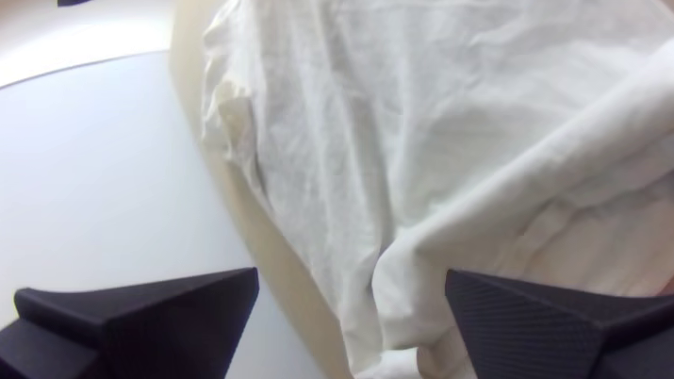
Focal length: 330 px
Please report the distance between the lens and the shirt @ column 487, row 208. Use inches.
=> It's 6.5 in away.
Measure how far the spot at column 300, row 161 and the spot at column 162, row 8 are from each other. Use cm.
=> Just about 151.6 cm.
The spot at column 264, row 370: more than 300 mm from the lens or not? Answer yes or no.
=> Yes
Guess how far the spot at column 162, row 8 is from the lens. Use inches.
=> Roughly 49.6 in.
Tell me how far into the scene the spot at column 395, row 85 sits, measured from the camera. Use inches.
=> The spot at column 395, row 85 sits about 8.6 in away.
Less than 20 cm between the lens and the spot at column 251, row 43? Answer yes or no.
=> No
